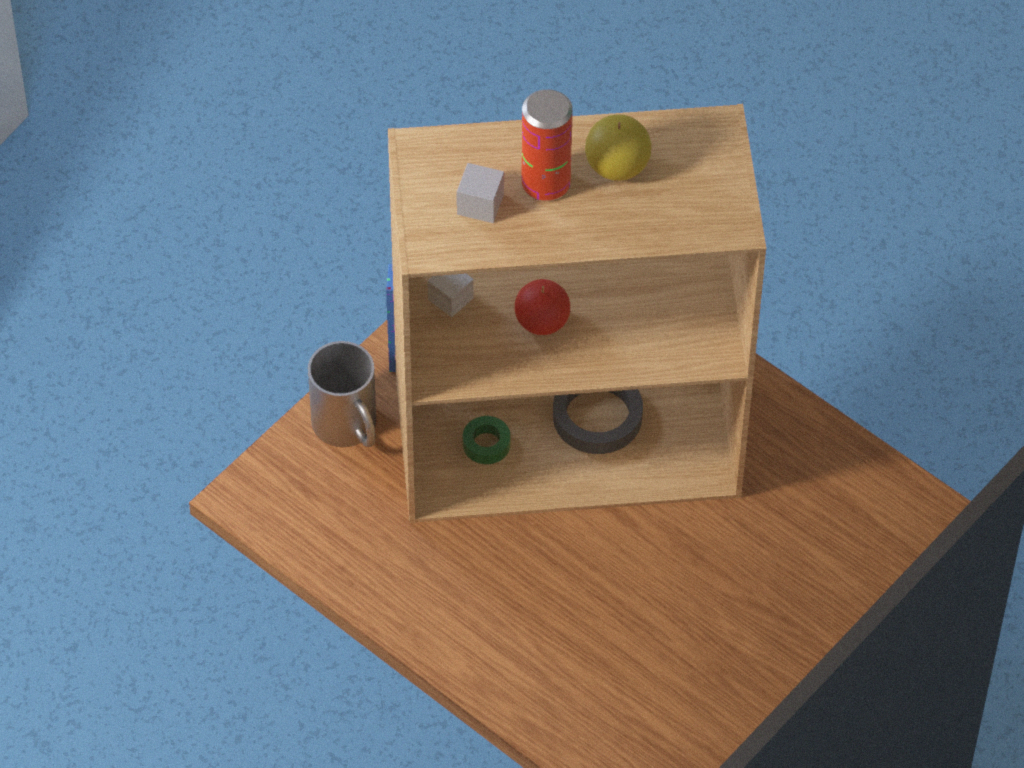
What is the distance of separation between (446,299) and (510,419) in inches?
11.09

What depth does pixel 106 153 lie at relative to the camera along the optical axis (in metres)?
5.817

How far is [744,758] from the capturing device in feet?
13.637

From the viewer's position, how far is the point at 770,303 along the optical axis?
5.667 m

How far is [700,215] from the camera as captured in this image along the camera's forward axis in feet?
13.604

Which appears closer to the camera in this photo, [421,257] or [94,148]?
[421,257]

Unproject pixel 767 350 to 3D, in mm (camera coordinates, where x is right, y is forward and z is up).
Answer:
(372, 5619, 49)

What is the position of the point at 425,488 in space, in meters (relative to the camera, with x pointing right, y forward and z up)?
(-0.102, 4.527, -0.123)

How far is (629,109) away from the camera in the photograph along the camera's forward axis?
587.0cm

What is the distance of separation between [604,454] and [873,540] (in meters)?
0.333

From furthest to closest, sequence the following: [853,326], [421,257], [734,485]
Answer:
[853,326]
[734,485]
[421,257]

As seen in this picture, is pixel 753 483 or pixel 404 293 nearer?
pixel 404 293

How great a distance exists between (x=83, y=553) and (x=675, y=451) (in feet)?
3.873

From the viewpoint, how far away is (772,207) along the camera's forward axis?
576.6 cm

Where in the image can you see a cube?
(451, 292)

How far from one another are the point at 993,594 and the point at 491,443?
62.3 centimetres

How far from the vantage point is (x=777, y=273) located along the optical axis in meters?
5.698

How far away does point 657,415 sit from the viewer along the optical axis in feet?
15.048
